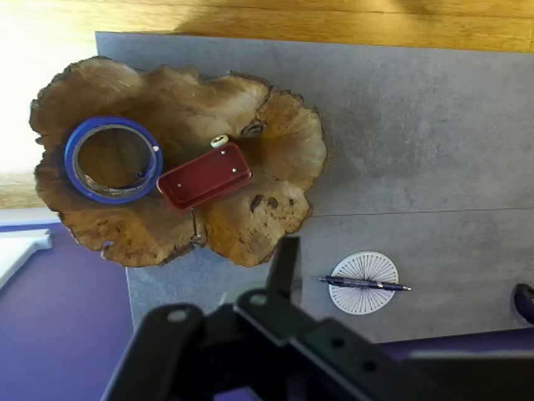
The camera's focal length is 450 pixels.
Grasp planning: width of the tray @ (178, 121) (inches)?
11.5 in
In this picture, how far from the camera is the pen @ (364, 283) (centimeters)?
66.2 cm
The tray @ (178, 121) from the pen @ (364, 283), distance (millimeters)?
336 mm
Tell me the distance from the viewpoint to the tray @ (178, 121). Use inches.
20.4 in
